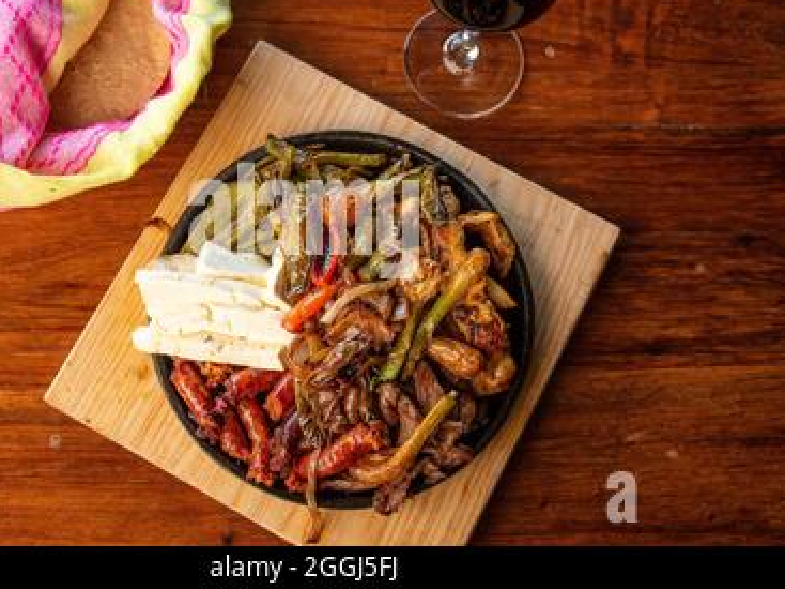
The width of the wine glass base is 7.4 cm.
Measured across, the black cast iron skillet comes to 22.1 cm.
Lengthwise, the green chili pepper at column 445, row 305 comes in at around 8.4 cm.
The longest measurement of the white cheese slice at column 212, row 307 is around 9.2 cm.
